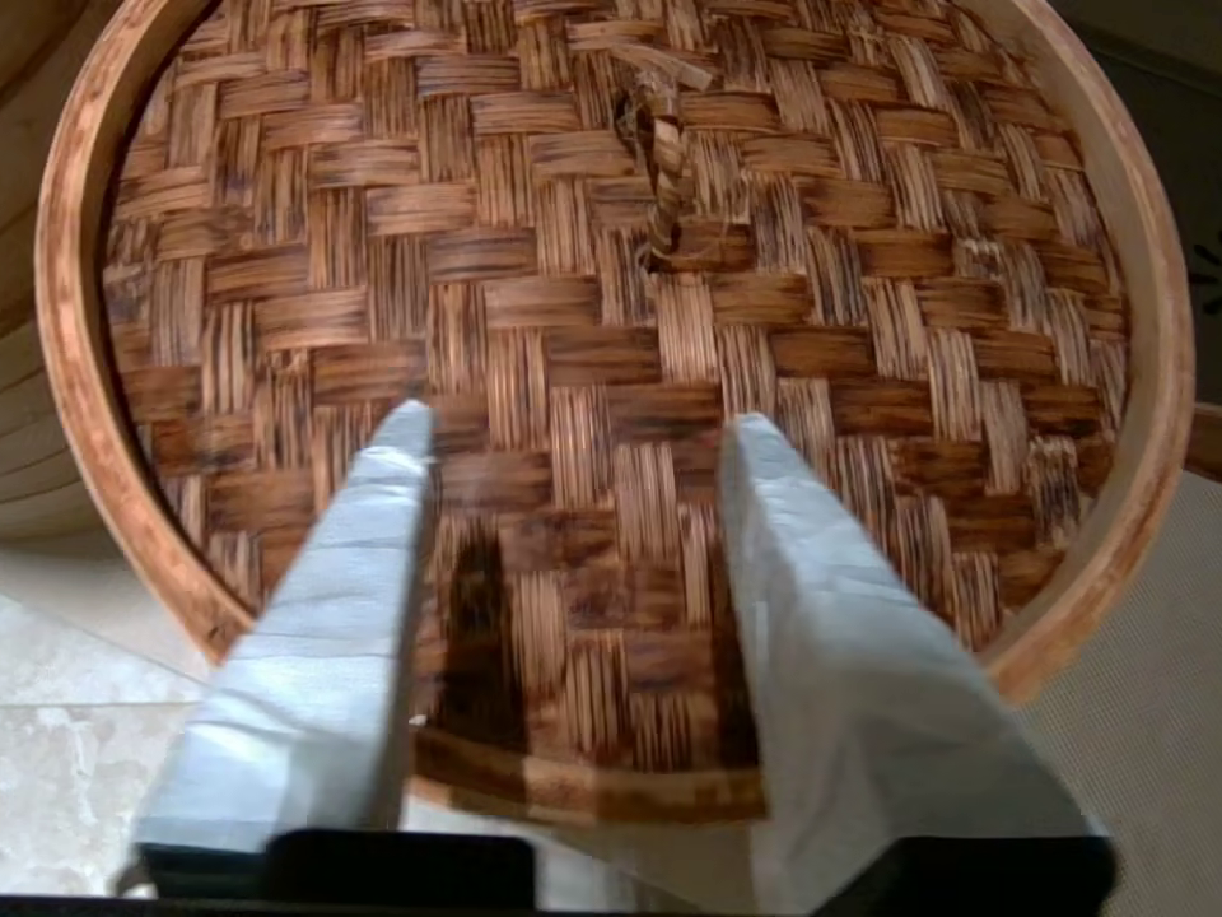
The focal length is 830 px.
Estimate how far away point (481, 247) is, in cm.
18.9
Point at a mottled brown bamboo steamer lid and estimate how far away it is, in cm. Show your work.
Position in the image: (372, 218)
Opposite edges: (61, 410), (1188, 410)
Span in pixels = 1188 - 61 = 1127 px
Real span: about 25.0 cm
Distance from the camera = focal length * real span / span in pixels = 830 * 25.0 / 1127 = 18.4 cm
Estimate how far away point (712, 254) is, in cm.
19.1
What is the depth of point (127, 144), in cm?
20.2
